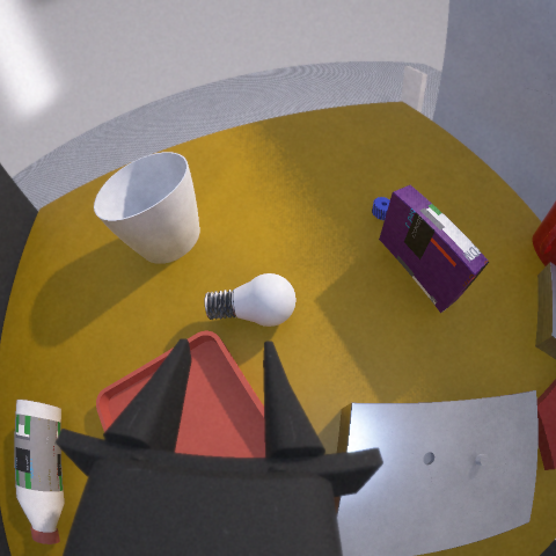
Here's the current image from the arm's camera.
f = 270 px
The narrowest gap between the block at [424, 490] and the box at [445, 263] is 0.091 m.
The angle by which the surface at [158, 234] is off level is 81 degrees.
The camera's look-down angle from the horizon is 57 degrees.
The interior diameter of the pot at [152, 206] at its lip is 0.107 m.
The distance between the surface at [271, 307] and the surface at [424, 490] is 0.180 m.
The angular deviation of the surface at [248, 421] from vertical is 90 degrees.
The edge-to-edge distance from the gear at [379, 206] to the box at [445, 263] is 0.018 m.
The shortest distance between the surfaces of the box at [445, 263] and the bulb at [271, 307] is 0.121 m.
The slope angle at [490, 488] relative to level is 0 degrees.
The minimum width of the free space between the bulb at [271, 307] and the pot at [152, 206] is 0.074 m.
